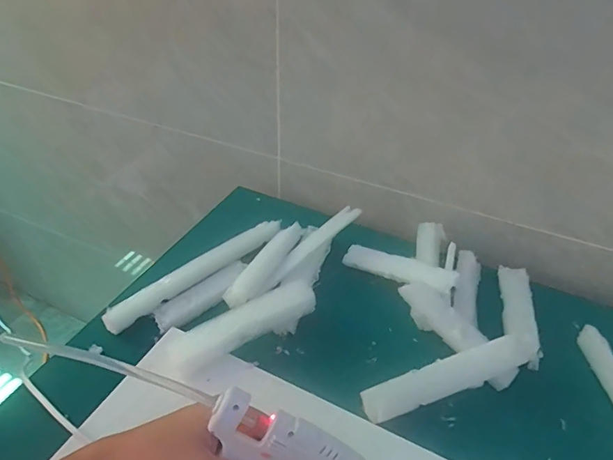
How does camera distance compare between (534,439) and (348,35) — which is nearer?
(534,439)

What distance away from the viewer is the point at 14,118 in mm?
1192

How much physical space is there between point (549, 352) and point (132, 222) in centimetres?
149.4

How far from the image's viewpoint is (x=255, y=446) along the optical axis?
0.32 m

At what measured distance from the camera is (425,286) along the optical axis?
48.5cm

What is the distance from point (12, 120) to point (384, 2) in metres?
1.10

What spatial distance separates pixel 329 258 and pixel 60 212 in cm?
129.0

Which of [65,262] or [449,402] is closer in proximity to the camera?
[449,402]

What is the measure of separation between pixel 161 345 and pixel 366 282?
253mm

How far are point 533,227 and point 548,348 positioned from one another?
16.5cm

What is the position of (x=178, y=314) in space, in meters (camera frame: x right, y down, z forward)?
(-0.143, 0.095, 0.496)

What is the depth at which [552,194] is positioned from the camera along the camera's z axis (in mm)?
548

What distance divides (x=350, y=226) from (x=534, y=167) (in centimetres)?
24.2

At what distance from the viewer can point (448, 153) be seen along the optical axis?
57.6 cm

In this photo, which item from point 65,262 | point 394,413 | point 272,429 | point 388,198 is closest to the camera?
point 272,429

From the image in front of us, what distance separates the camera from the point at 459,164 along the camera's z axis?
57.7 cm

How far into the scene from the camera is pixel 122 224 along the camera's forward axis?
5.398ft

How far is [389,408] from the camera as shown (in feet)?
1.34

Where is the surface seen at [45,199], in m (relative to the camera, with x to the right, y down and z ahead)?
(-0.860, -0.100, 1.463)

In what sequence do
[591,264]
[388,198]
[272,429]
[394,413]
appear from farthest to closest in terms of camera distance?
1. [388,198]
2. [591,264]
3. [394,413]
4. [272,429]

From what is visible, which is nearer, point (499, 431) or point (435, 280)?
point (499, 431)

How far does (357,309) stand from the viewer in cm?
52.9

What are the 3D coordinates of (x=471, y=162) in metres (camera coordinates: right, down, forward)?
(0.212, -0.086, 0.568)
